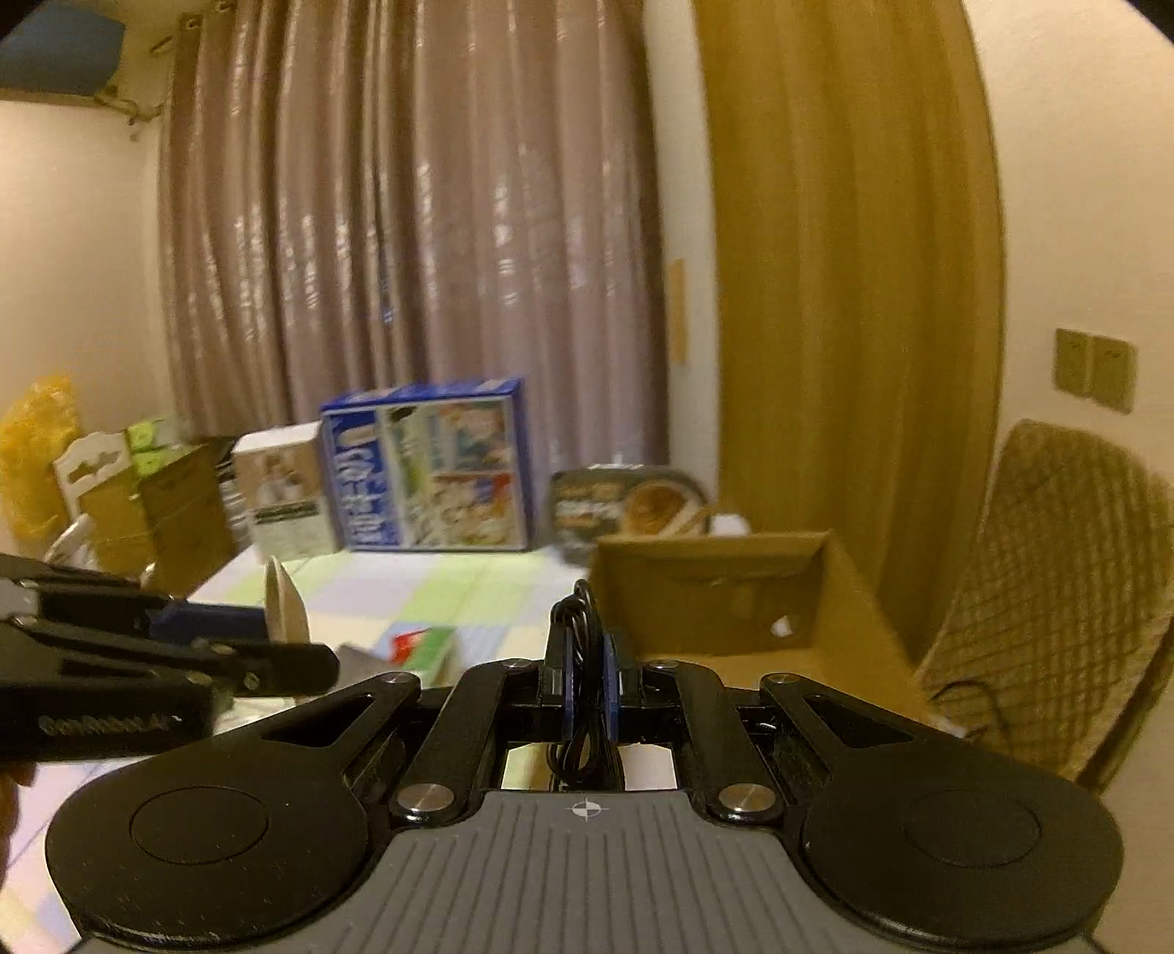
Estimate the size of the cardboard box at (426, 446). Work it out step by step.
True size ≈ 22.8 cm
Opposite edges: (422, 385), (433, 549)
Size in the image = sqrt((433 - 422)^2 + (549 - 385)^2) = 164 px
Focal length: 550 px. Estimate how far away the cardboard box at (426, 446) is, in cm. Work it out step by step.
Depth = focal length * true size / size in the image = 550 * 22.8 / 164 = 76.5 cm
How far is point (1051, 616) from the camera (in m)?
0.515
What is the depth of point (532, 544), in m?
0.765
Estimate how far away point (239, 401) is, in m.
1.697
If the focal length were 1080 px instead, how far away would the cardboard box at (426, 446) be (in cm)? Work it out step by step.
Depth = focal length * true size / size in the image = 1080 * 22.8 / 164 = 150.1 cm
